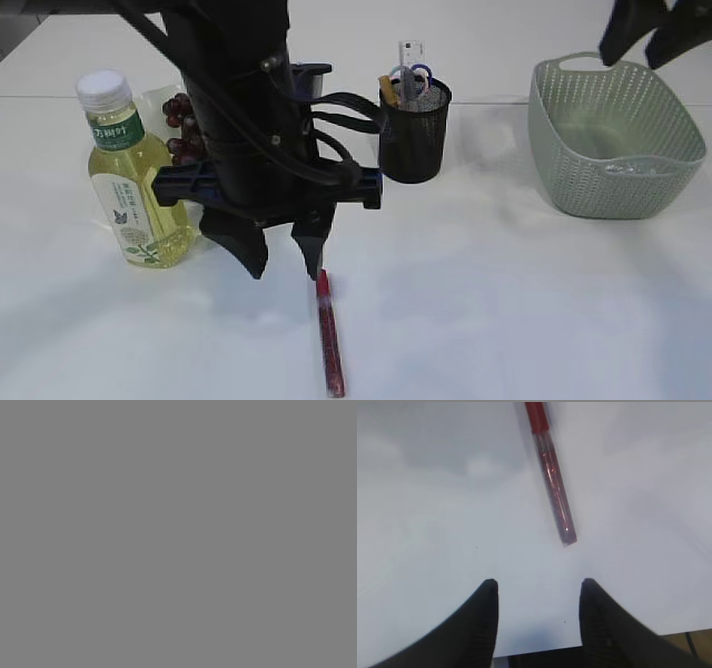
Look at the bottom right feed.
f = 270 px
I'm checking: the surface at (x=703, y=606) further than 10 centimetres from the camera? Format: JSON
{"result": true}

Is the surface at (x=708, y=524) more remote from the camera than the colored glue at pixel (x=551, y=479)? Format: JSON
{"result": true}

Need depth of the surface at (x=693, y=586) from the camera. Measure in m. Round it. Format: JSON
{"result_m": 0.28}

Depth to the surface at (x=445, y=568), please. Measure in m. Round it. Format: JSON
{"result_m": 0.25}

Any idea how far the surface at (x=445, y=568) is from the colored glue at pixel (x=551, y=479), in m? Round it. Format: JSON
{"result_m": 0.13}

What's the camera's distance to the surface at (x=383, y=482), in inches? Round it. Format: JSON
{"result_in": 9}

